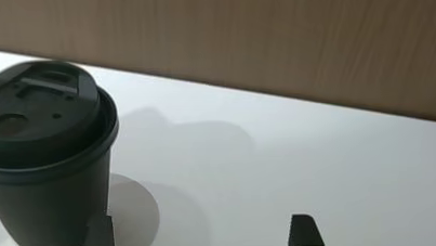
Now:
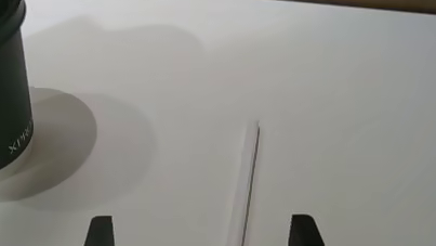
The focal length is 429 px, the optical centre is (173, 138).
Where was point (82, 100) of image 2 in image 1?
[148, 189]
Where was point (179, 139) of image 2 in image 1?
[231, 234]
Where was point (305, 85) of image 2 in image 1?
[348, 190]
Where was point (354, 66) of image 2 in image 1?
[395, 175]
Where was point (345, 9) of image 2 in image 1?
[389, 117]
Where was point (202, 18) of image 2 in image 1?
[256, 117]
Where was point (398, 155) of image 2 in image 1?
out of view
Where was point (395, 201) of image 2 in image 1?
out of view
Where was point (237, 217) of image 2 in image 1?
out of view
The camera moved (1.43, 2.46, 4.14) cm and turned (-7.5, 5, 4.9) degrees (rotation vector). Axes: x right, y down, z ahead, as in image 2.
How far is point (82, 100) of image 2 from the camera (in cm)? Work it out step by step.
Match in image 1: (148, 189)
Lens distortion: small
Corrected for the turn = (148, 189) rotated by (7.5, -5, -4.9) degrees = (113, 136)
Shift in y = 136 - 100 = 36 px
Pixels from centre = 136 - 138 = -2 px
Depth = (focal length * move down - pixels from centre * move ahead) / shift = (429 * 2.46 - (-2) * 4.14) / 36 = (1055.34 - (-8.28)) / 36 = 1063.62 / 36 = 29.5 cm
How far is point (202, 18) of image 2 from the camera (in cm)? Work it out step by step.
Match in image 1: (256, 117)
Lens distortion: small
Corrected for the turn = (256, 117) rotated by (7.5, -5, -4.9) degrees = (214, 55)
Shift in y = 55 - 18 = 37 px
Pixels from centre = 55 - 138 = -83 px
Depth = (focal length * move down - pixels from centre * move ahead) / shift = (429 * 2.46 - (-83) * 4.14) / 37 = (1055.34 - (-343.62)) / 37 = 1398.96 / 37 = 37.8 cm
